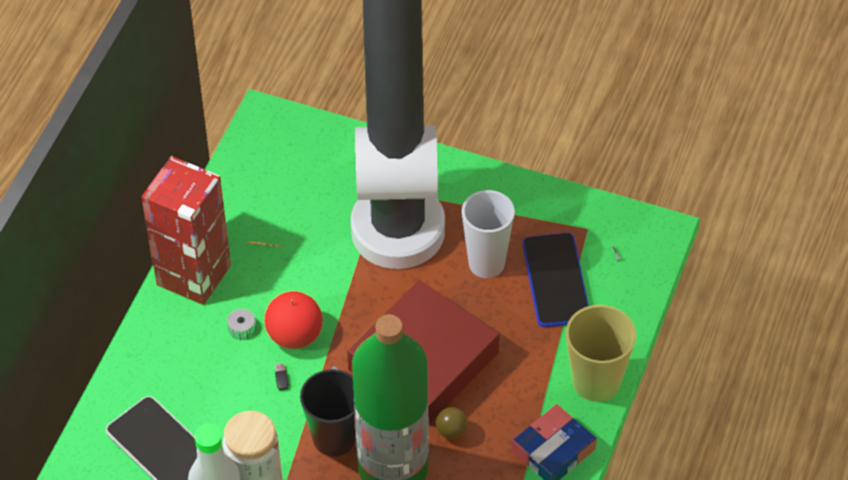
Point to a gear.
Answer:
(241, 324)

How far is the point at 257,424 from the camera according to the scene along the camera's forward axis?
2.859 meters

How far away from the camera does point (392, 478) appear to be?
2.928 m

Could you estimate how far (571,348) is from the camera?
2966 millimetres

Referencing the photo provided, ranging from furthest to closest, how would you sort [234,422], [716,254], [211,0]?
[211,0] > [716,254] > [234,422]

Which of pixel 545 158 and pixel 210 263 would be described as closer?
pixel 210 263

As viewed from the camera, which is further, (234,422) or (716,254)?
(716,254)

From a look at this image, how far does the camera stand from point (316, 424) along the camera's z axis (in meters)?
2.930

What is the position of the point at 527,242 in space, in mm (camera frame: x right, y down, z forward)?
(137, 3, 3186)

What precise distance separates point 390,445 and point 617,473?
4.128 feet

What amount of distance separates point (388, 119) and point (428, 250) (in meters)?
0.232

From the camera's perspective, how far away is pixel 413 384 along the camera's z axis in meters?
2.782

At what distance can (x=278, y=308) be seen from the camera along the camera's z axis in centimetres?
305.6

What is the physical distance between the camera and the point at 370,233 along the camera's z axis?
3.163 m

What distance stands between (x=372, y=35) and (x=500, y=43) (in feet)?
5.614

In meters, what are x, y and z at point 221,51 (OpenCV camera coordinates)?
(-0.389, -0.362, 4.625)

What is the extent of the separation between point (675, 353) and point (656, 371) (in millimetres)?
52

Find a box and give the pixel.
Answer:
(554, 444)

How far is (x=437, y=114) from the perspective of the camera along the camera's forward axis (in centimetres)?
452.9
